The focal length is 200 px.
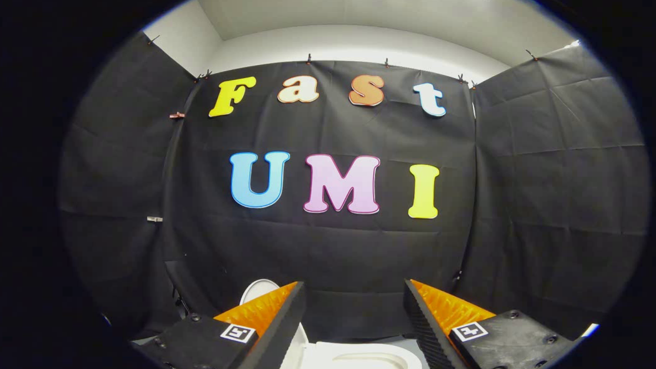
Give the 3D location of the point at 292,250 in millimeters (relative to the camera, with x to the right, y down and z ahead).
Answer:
(-195, 389, 997)

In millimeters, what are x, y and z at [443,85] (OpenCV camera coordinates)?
(760, -819, 1062)

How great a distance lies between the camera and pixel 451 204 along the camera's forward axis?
0.96 m

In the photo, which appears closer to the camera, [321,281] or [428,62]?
[321,281]

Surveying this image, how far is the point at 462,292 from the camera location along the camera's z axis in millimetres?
861

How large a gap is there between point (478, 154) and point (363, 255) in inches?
38.89

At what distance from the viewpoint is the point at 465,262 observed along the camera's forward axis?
92.6 cm

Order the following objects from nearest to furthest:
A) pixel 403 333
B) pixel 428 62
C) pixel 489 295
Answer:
pixel 489 295, pixel 403 333, pixel 428 62

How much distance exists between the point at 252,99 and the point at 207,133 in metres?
0.38

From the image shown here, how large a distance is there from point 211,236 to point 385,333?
4.231 ft

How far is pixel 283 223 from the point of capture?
1.01 m

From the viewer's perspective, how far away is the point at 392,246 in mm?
960

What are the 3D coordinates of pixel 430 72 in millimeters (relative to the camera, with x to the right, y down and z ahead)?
(686, -944, 1082)

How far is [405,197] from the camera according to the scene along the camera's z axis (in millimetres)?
987

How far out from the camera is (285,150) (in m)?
1.07

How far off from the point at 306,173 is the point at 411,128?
65.5 centimetres

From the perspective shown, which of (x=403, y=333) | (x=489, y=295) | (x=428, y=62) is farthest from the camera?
(x=428, y=62)

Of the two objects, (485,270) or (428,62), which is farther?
(428,62)

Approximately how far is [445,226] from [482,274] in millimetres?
428

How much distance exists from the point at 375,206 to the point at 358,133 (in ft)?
1.52

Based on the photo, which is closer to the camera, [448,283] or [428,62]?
[448,283]

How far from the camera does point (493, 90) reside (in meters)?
0.84

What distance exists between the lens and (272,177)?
3.430 ft
